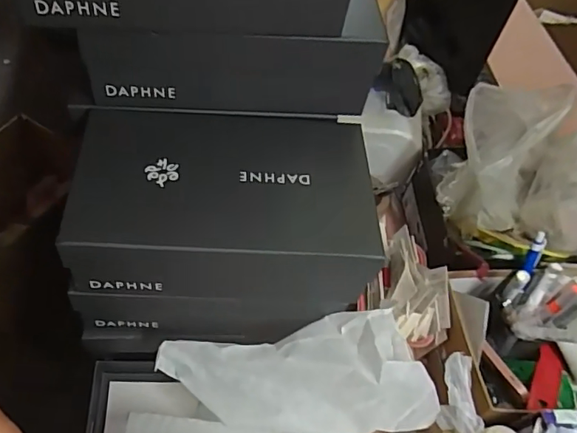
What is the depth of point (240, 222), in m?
0.483
